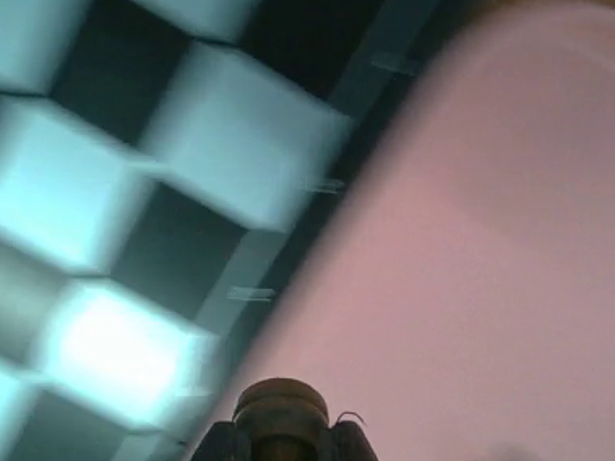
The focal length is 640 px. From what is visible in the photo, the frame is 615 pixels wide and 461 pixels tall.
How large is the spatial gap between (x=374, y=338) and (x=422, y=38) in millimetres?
79

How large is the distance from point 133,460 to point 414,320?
0.276 feet

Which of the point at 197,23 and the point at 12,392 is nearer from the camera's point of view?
the point at 197,23

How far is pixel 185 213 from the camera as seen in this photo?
5.86 inches

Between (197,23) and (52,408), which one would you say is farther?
(52,408)

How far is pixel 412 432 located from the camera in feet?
0.600

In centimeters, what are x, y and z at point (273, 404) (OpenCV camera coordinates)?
(-0.5, 2.6, 9.6)

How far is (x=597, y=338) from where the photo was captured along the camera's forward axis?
17.7cm

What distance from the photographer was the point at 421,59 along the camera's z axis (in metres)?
0.142

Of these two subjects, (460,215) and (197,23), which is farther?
(460,215)

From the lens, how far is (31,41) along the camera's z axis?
0.446ft

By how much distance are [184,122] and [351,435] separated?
0.084 meters

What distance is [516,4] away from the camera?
6.07 inches

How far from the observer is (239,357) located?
0.527 ft

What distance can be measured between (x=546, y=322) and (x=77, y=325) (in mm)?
124

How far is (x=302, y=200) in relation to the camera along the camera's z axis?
5.88 inches

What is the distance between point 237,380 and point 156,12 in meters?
0.091

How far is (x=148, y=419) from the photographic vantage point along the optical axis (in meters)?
0.164

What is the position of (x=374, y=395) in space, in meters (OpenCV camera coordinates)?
(0.018, 0.046, 0.179)

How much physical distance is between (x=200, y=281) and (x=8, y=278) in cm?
4.7

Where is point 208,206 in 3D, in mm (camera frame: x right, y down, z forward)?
(-23, -5, 149)
